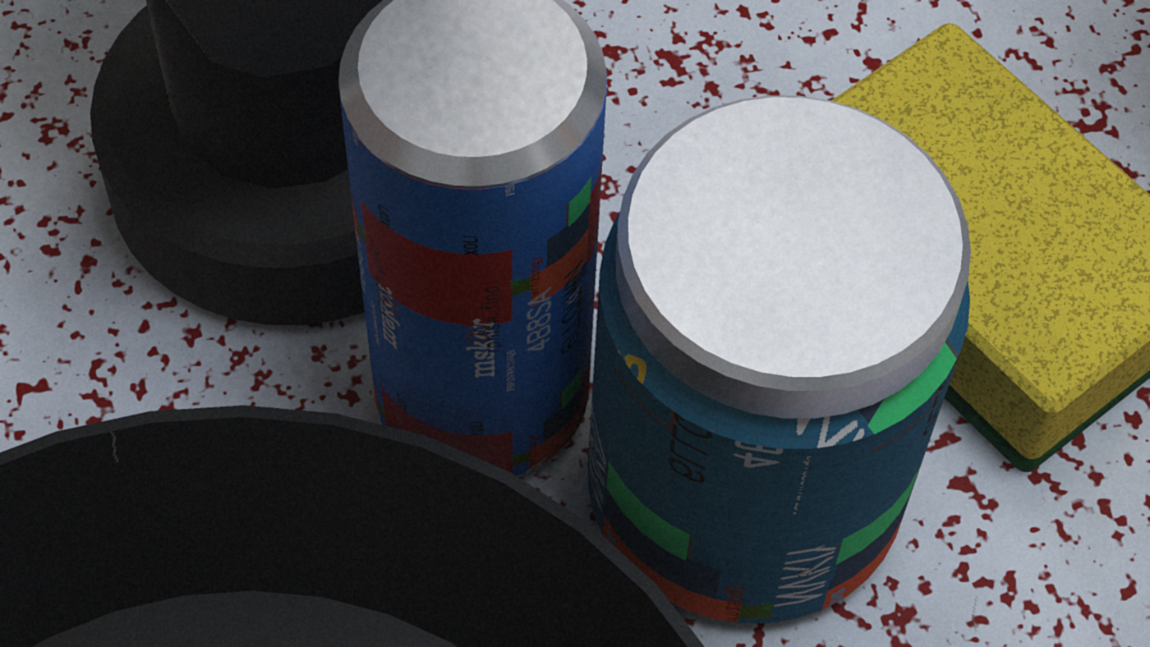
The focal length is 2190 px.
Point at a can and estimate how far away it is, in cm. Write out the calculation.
Position in the image: (477, 217)
Opposite edges: (356, 238), (597, 238)
Span in the image = 597 − 356 = 241 px
Physical span ≈ 5.1 cm
Depth = focal length × physical span ÷ span in the image = 2190 × 5.1 ÷ 241 = 46.3 cm
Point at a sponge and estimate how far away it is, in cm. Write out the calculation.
Position in the image: (1027, 245)
Opposite edges: (944, 25), (1094, 421)
Span in the image = √((1094 − 944)² + (421 − 25)²) = 423 px
Physical span ≈ 11.0 cm
Depth = focal length × physical span ÷ span in the image = 2190 × 11.0 ÷ 423 = 57.0 cm
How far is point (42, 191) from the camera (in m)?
0.57
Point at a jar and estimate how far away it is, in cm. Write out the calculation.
Position in the image: (772, 353)
Opposite edges: (598, 301), (937, 414)
Span in the image = √((937 − 598)² + (414 − 301)²) = 357 px
Physical span ≈ 7.4 cm
Depth = focal length × physical span ÷ span in the image = 2190 × 7.4 ÷ 357 = 45.4 cm
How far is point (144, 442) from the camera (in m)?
0.49
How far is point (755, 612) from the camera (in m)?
0.50
